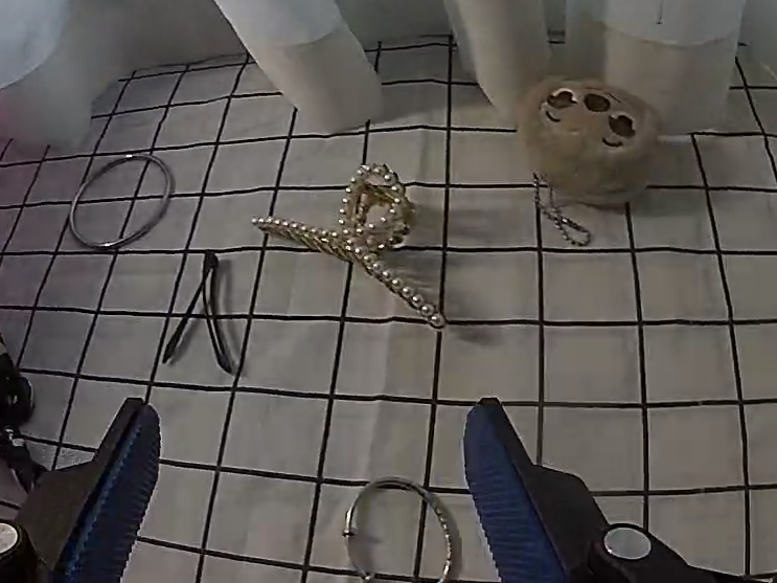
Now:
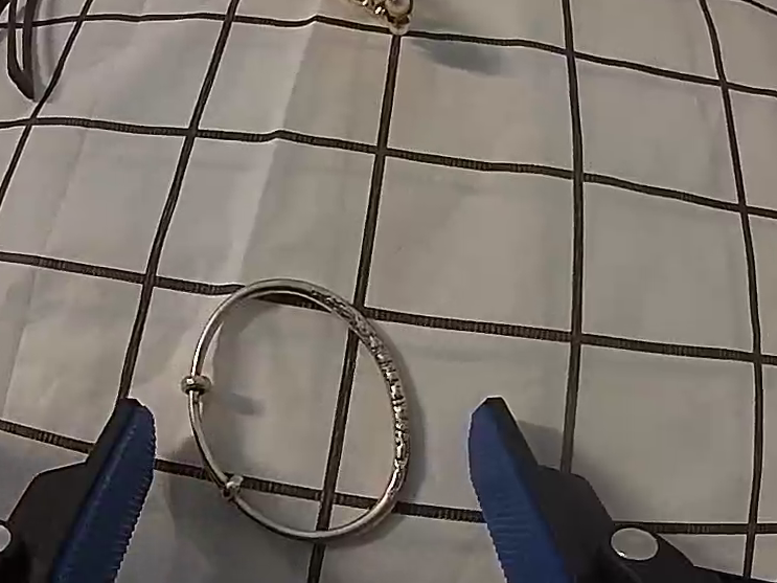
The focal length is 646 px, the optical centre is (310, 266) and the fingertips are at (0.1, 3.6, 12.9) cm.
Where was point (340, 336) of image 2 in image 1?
[418, 503]
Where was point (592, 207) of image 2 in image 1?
[548, 422]
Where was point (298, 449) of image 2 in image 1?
[399, 559]
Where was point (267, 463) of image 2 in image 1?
[385, 566]
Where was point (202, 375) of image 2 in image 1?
[351, 528]
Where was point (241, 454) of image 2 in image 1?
[372, 563]
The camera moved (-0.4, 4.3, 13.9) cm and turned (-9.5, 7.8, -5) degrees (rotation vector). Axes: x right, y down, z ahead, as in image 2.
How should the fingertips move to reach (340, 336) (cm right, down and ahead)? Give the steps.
Same point in image 1: (418, 503)
Lens distortion: too large to triangulate
Depth ≈ 13.5 cm
Right of the camera = (x − centre x) × depth ÷ focal length = (340 − 310) × 13.5 ÷ 646 = 0.6 cm
Down from the camera = (y − centre y) × depth ÷ focal length = (336 − 266) × 13.5 ÷ 646 = 1.5 cm
From the fingertips = (right, down, depth) − fingertips = (0.6, 1.5, 13.5) − (0.1, 3.6, 12.9) = (0.5, -2.1, 0.6) cm
If I closed now, would that point be between the fingertips? no
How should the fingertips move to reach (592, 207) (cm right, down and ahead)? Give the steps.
Same point in image 1: (548, 422)
Lens distortion: significant, but it mostly cancels in the depth
Without the rotation = (548, 422) rotated by (9.5, -7.8, 5) degrees = (438, 323)
Parallax in x = 438 − 592 = -154 px
Pixels from centre = 438 − 310 = 128 px
Depth = (focal length × move right − pixels from centre × move ahead) ÷ parallax = (646 × (-0.4) − 128 × 13.9) ÷ (-154) = (-258.4 − 1779.2) ÷ (-154) = -2037.6 ÷ (-154) = 13.2 cm
Right of the camera ≈ 6.2 cm
Down from the camera ≈ -1.3 cm
From the fingertips = (right, down, depth) − fingertips = (6.2, -1.3, 13.2) − (0.1, 3.6, 12.9) = (6.1, -4.9, 0.3) cm
If I closed now, would that point be between the fingertips? no
